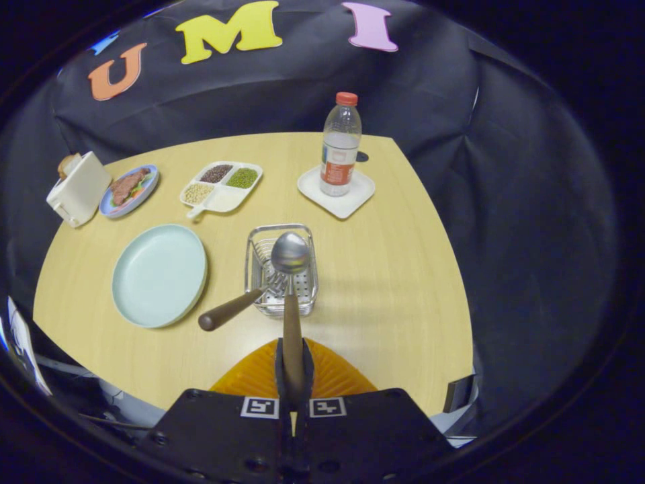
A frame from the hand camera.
Prompt: Checking: how far is point [381, 135] from my camera right now?
Response: 69.9 cm

Prompt: Distance from the white square tray at [336, 195] to the pale wood table at [386, 282]?
Response: 20.2 cm

Prompt: which of the fork at [238, 305] and the white square tray at [336, 195] does the camera see from farther away
Response: the white square tray

